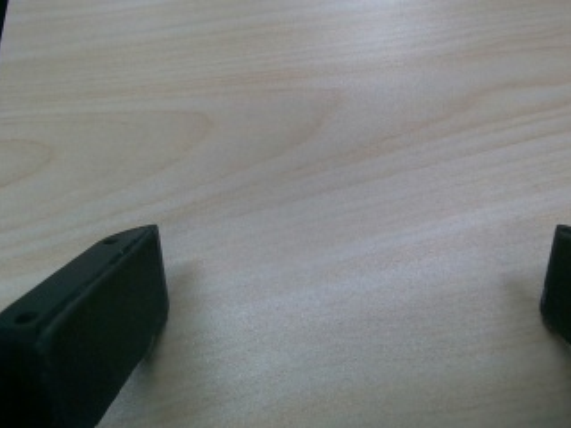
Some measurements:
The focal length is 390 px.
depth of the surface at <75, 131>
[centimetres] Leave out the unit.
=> 13.0
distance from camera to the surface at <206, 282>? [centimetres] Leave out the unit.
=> 10.5
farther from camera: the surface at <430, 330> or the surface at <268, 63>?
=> surface at <268, 63>
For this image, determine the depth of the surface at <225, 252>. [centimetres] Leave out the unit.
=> 10.9
